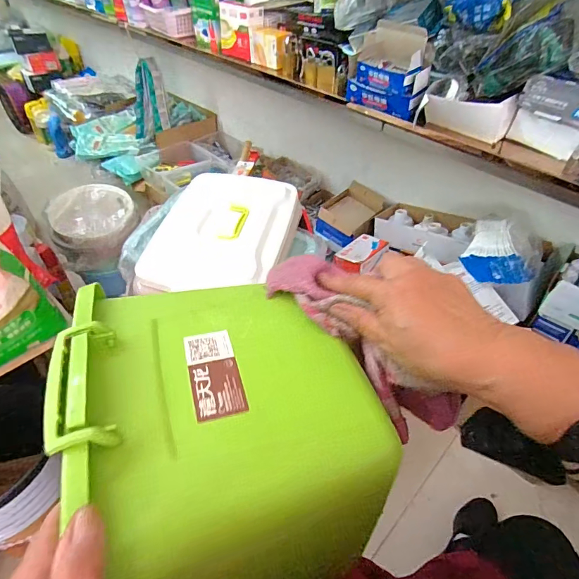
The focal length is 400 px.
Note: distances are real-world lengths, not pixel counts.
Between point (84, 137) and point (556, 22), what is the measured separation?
1753mm

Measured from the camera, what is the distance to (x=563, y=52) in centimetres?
68.3

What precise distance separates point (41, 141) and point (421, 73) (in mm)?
2251

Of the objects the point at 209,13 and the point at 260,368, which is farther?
the point at 209,13

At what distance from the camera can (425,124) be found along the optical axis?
0.849 metres

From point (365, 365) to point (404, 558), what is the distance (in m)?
0.932

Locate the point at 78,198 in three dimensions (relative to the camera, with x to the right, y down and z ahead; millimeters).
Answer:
(-657, -282, 1231)

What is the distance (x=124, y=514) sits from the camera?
22.3cm

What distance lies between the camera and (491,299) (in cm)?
99.2

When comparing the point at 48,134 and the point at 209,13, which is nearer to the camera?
the point at 209,13

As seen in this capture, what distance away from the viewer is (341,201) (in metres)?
1.370

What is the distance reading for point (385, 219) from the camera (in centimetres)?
127.8

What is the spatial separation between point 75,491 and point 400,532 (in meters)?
1.026

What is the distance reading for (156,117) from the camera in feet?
5.284

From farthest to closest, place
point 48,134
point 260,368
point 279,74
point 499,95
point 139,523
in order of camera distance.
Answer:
1. point 48,134
2. point 279,74
3. point 499,95
4. point 260,368
5. point 139,523

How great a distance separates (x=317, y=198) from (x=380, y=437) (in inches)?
53.47

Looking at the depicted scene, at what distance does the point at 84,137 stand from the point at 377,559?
6.315ft

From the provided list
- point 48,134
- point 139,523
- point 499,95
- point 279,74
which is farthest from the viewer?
point 48,134

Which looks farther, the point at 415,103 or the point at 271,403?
the point at 415,103

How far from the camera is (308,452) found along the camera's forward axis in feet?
0.902

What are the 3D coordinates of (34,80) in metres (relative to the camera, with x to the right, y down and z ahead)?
(-1.479, -1.210, 2.289)

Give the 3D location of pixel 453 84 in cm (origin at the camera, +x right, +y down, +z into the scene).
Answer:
(33.1, -41.3, 79.5)

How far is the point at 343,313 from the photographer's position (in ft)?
1.083
